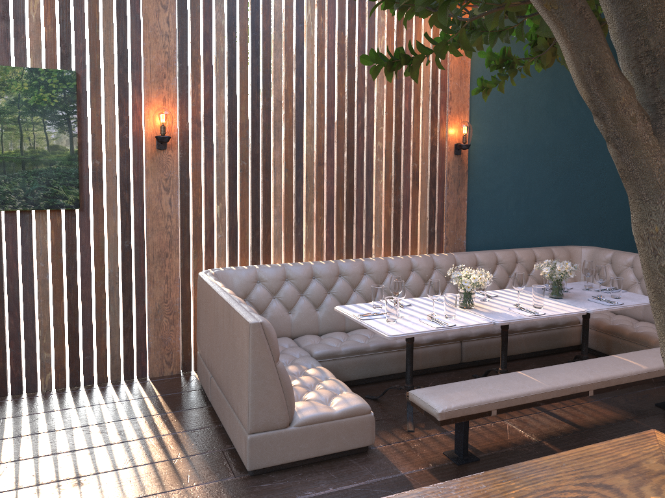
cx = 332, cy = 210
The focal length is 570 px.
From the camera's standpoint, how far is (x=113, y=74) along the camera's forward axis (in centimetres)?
426

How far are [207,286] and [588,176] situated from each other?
4.42 m

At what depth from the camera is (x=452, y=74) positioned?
17.8 ft

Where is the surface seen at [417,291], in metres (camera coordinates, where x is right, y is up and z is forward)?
(0.76, -0.72, 5.12)

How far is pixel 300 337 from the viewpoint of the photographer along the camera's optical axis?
460cm

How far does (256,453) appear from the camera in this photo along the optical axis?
3.06 m

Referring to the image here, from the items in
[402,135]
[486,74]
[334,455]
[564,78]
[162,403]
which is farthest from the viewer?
[564,78]

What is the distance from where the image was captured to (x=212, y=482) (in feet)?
9.98

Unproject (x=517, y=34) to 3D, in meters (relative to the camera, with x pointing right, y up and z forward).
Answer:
(0.35, 0.33, 1.08)

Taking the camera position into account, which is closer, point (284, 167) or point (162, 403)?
point (162, 403)

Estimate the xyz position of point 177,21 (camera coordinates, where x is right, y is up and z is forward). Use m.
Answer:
(-1.19, 1.46, 4.42)

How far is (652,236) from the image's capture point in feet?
1.30

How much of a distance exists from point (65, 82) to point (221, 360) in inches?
88.9

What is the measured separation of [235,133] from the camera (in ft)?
15.3

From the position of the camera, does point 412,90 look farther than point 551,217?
No

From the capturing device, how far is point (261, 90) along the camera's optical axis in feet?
15.6

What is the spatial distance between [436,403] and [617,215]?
14.5 feet

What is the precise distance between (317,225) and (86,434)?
2.36 metres

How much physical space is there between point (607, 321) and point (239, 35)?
4040 millimetres

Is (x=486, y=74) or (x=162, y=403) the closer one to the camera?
(x=162, y=403)

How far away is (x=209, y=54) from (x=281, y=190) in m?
1.24

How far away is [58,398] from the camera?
4110 mm

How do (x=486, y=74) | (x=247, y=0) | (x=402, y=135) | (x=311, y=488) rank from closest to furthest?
(x=311, y=488) < (x=247, y=0) < (x=402, y=135) < (x=486, y=74)
